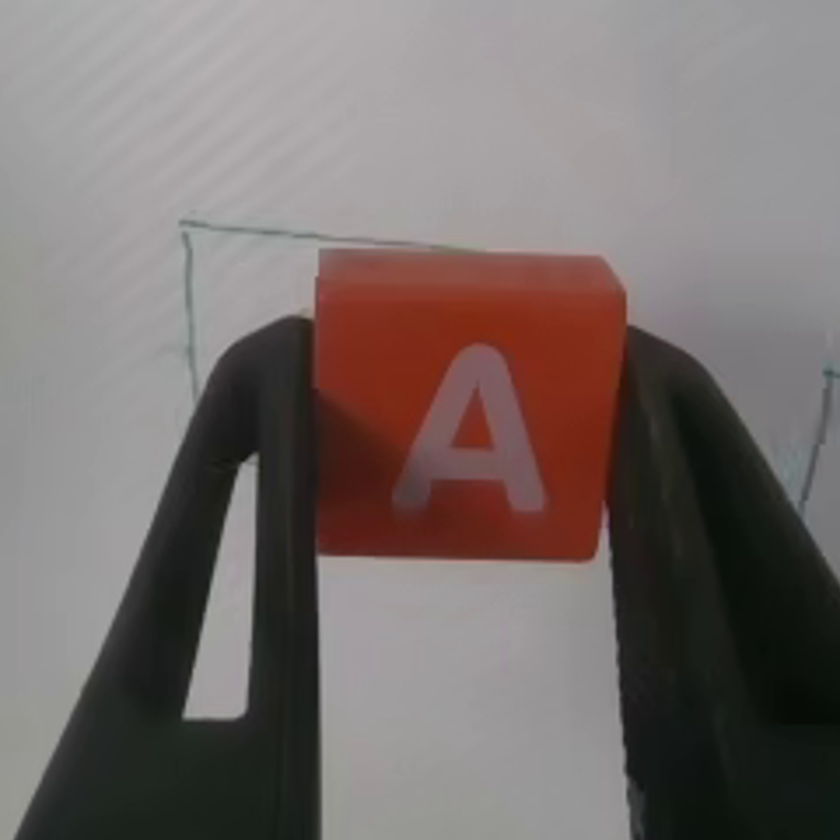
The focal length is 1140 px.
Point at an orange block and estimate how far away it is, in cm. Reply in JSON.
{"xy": [463, 337], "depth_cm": 11.0}
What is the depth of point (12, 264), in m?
0.226
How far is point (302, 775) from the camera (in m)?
0.077
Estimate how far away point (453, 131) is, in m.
0.204
